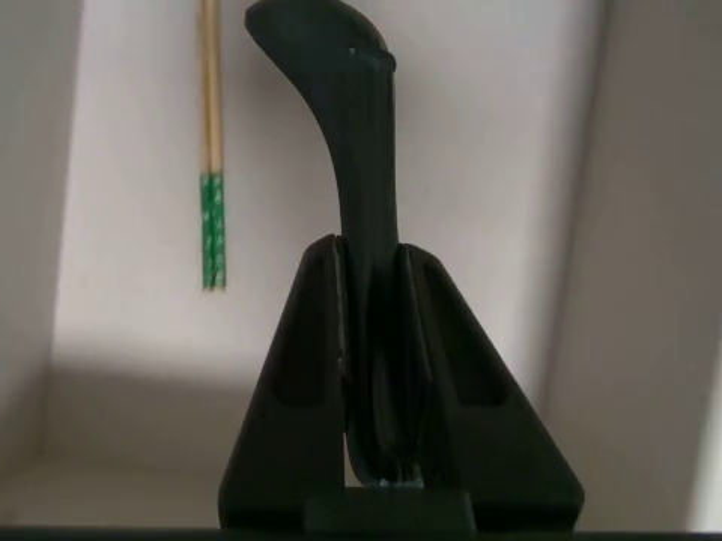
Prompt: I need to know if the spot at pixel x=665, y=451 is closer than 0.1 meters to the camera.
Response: No.

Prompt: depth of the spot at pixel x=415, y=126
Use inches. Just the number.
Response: 12.6

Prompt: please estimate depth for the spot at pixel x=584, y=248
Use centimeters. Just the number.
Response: 29.9

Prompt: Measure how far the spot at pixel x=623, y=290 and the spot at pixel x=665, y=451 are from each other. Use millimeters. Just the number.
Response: 79

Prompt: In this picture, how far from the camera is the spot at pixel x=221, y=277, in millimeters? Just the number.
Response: 316

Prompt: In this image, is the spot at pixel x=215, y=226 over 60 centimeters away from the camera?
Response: No.

